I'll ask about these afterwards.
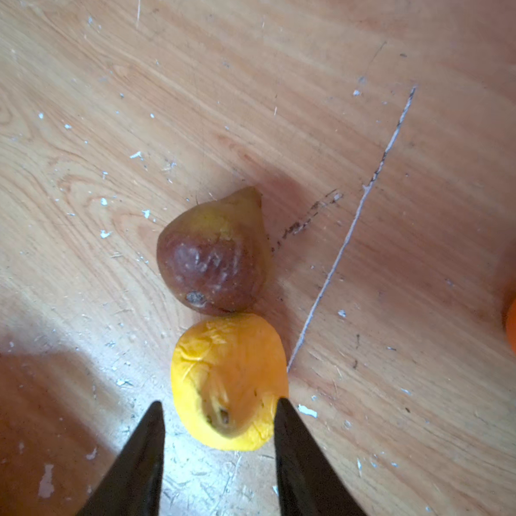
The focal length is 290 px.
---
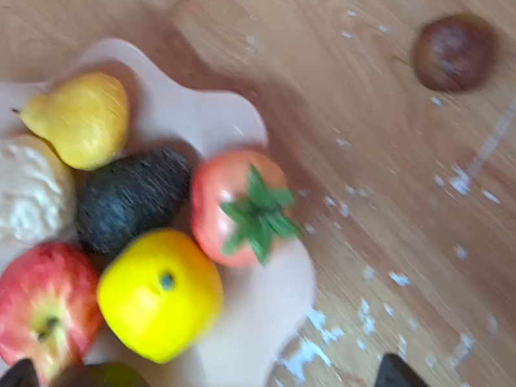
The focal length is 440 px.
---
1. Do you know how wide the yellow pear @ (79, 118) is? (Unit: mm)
54
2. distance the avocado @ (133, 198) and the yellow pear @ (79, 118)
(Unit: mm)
53
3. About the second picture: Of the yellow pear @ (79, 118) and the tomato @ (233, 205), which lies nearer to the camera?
tomato
